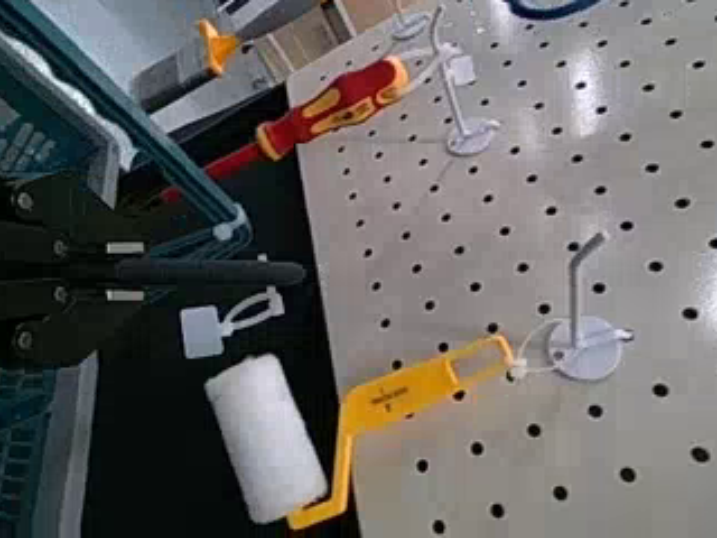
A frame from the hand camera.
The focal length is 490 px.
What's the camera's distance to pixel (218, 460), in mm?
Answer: 312 mm
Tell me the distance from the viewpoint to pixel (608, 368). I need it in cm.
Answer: 23.1 cm
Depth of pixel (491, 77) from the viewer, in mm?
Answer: 373 mm
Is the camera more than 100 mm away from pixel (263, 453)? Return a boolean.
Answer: True
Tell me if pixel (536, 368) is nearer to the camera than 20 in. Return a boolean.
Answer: True
